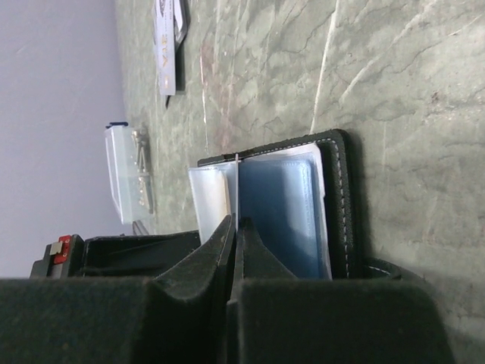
How far does the spot at x=151, y=16 sit from the spot at x=46, y=224?
(1) 5 inches (2) 20 inches (3) 10 inches
Answer: (2)
What's the distance to the spot at x=276, y=180 from the camera position?
(1) 18 inches (2) 10 inches (3) 5 inches (4) 3 inches
Answer: (3)
I need to know: is the spot at x=220, y=199 over 3 inches from the camera?
(1) No (2) Yes
Answer: (2)
